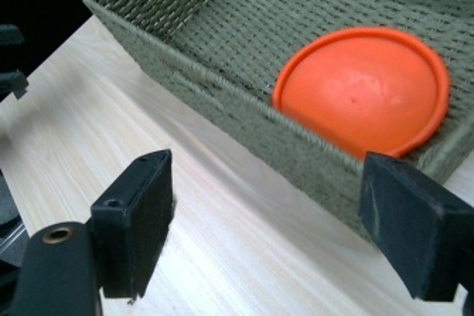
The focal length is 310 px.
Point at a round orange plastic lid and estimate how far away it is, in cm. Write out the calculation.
Position in the image: (364, 89)
Endpoints: (304, 47), (436, 129)
Apparent size = √((436 − 304)² + (129 − 47)²) = 155 px
Physical size ≈ 14.3 cm
Depth = focal length × physical size / apparent size = 310 × 14.3 / 155 = 28.6 cm
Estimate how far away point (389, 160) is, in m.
0.09
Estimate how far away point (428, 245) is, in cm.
7.0
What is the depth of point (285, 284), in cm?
24.8
